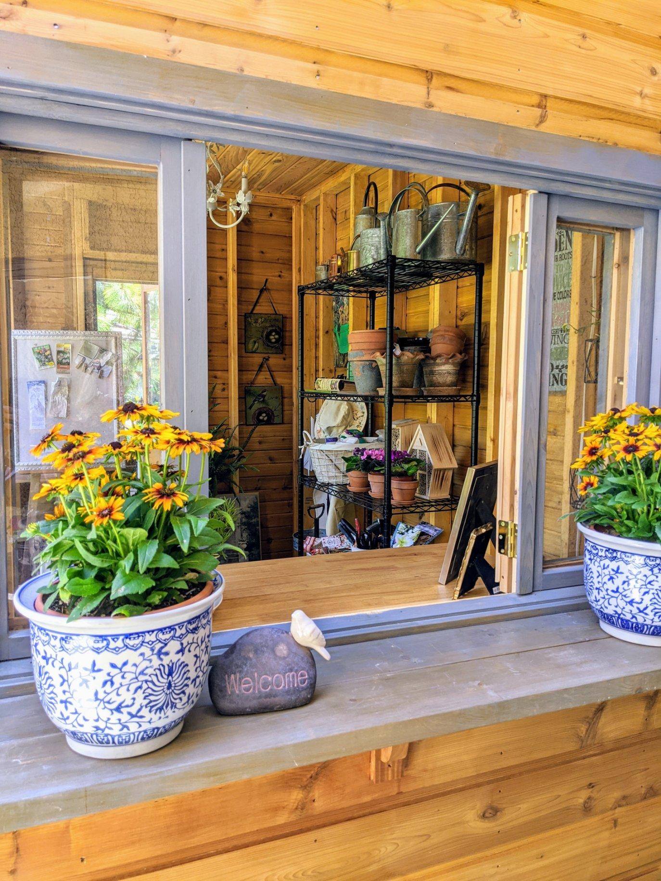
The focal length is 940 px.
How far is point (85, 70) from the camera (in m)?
1.488
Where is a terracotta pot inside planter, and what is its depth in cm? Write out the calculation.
Position in the image: (152, 611)
Opposite edges: (34, 610), (209, 594)
Size in pixels = √((209 - 34)² + (610 - 594)²) = 176 px
True size ≈ 27.2 cm
Depth = focal length × true size / size in pixels = 940 × 27.2 / 176 = 145.3 cm
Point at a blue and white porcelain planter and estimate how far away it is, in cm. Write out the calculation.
Position in the image: (120, 671)
Opposite edges: (35, 676), (208, 668)
Size in pixels = √((208 - 35)² + (676 - 668)²) = 173 px
True size ≈ 25.5 cm
Depth = focal length × true size / size in pixels = 940 × 25.5 / 173 = 138.6 cm
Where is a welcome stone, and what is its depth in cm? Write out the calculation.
Position in the image: (262, 674)
Opposite edges: (209, 688), (314, 660)
Size in pixels = √((314 - 209)² + (688 - 660)²) = 109 px
True size ≈ 17.8 cm
Depth = focal length × true size / size in pixels = 940 × 17.8 / 109 = 153.5 cm
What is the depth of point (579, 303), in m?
1.967
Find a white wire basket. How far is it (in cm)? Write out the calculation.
Position in the image: (331, 458)
Opposite edges: (301, 455), (382, 446)
Size in pixels = √((382 - 301)² + (455 - 446)²) = 81 px
True size ≈ 29.7 cm
Depth = focal length × true size / size in pixels = 940 × 29.7 / 81 = 344.7 cm
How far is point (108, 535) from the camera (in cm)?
140.2
